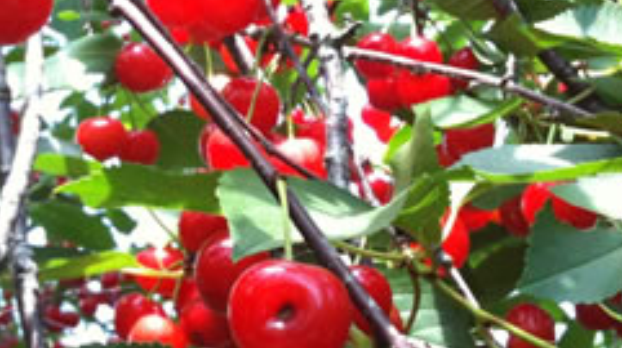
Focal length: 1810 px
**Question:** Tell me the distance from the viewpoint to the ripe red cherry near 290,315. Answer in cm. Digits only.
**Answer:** 29.8

